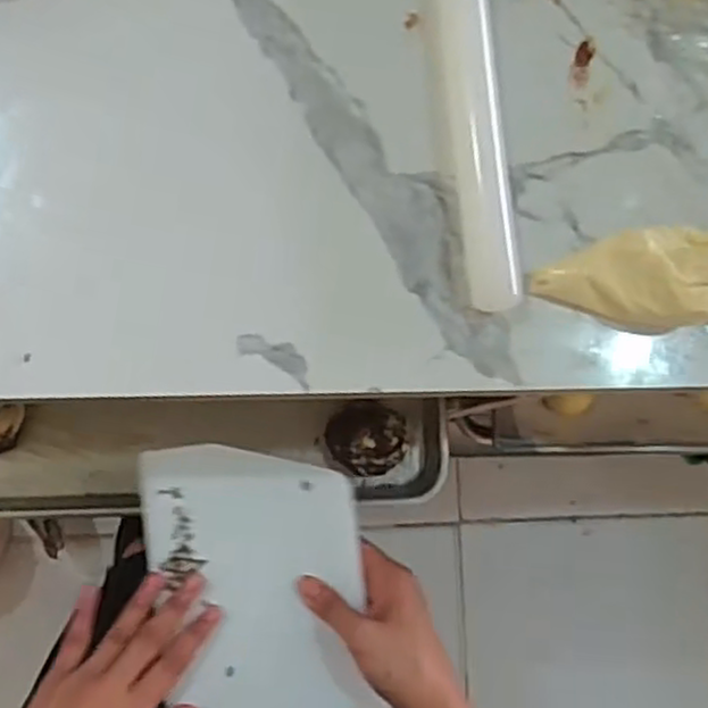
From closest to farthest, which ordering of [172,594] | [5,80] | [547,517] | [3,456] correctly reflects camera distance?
[5,80] < [172,594] < [3,456] < [547,517]

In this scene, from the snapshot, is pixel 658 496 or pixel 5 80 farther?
pixel 658 496

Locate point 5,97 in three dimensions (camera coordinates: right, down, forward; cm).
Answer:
(-17.9, -13.2, 41.5)

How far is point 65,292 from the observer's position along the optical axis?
41.3cm

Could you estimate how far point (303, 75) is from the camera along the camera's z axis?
44.0cm

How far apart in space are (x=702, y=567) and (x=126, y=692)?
107.2cm

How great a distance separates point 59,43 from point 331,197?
0.532 feet

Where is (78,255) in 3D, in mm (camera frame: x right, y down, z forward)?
(-141, -51, 415)

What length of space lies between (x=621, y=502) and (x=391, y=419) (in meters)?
0.826

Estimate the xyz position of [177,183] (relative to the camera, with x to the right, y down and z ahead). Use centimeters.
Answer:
(-9.2, -8.9, 42.6)

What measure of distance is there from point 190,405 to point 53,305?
23.5cm

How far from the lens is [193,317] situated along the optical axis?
418 mm

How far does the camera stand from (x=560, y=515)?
1281 millimetres

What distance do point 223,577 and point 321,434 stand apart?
0.514 ft

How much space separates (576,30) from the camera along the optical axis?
460 millimetres

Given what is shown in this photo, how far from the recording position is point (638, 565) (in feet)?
4.326

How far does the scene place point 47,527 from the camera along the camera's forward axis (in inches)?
42.31

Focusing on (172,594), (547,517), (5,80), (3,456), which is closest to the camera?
(5,80)

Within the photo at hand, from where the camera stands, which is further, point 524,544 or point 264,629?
point 524,544

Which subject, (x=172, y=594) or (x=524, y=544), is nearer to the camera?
(x=172, y=594)

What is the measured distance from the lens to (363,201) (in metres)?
0.435

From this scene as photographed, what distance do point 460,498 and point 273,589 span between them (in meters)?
0.796

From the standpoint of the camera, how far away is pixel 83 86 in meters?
0.422
